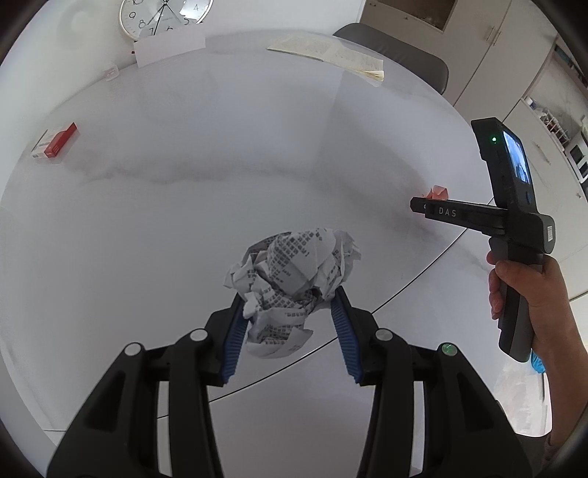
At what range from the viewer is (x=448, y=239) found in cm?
25.1

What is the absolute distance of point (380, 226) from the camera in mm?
243

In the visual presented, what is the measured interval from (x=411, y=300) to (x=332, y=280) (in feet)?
0.533

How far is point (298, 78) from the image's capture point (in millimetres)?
364

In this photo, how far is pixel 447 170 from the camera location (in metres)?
0.313

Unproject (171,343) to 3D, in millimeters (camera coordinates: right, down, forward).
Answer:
(-105, 93, 167)

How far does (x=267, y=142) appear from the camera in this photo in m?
0.274

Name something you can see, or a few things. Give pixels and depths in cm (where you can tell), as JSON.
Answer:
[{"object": "white table", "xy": [220, 165], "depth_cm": 24.9}, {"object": "pink paper", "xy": [437, 191], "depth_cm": 24.9}, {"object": "white card", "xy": [169, 46]}, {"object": "open booklet", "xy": [326, 53], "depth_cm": 45.5}, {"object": "clock", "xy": [161, 14]}, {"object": "grey chair", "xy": [404, 55]}]

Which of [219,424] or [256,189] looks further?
[256,189]

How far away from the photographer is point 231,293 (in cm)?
19.3

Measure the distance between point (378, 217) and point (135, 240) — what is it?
0.270 meters

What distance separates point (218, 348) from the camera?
74mm

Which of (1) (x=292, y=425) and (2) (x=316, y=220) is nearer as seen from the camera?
(1) (x=292, y=425)

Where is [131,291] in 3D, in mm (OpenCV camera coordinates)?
(-154, 51, 178)

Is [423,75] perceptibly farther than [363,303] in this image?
Yes

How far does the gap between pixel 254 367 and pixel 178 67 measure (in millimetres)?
580

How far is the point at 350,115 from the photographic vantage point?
0.327m

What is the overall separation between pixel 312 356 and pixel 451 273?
0.201 meters
